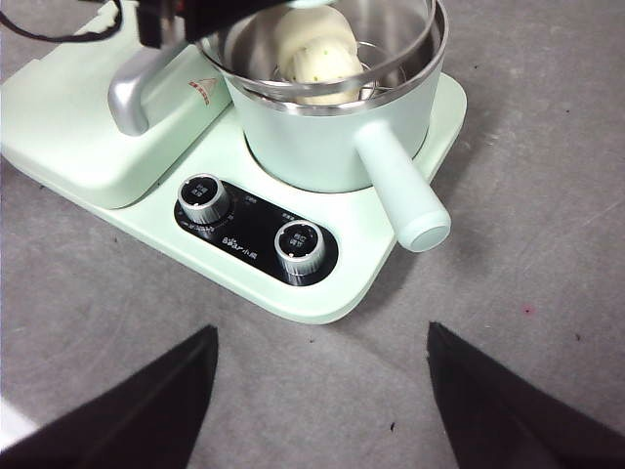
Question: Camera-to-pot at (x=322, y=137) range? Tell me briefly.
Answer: Looks like 28.2 cm.

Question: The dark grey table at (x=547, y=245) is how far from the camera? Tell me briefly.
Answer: I'd estimate 36.0 cm.

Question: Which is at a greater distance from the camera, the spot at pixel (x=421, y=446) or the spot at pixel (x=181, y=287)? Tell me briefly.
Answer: The spot at pixel (x=181, y=287) is farther.

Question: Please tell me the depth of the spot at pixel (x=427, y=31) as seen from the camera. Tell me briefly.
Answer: Somewhere near 29.2 cm.

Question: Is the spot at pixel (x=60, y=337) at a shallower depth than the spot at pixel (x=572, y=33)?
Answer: Yep

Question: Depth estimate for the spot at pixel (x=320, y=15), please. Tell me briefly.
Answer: Somewhere near 32.0 cm.

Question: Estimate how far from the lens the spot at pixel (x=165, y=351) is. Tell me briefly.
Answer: 33.9 cm from the camera.

